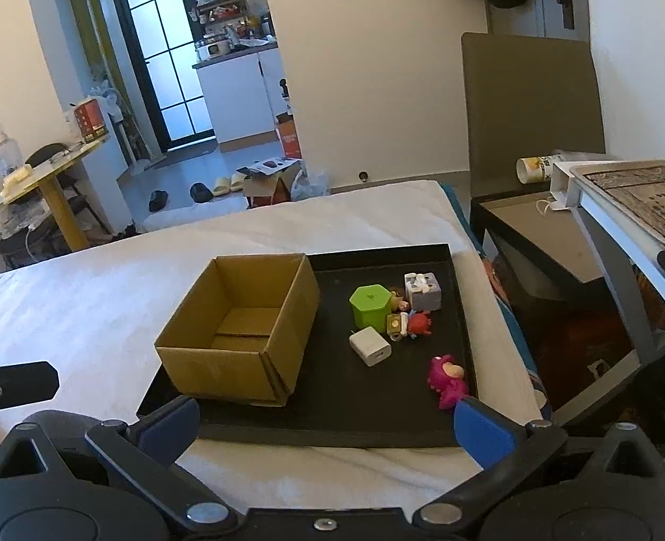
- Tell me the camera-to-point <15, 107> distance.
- 1.427 m
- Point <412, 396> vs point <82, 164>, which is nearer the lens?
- point <412, 396>
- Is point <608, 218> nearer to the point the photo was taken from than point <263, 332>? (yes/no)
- yes
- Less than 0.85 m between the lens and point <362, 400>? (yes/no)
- yes
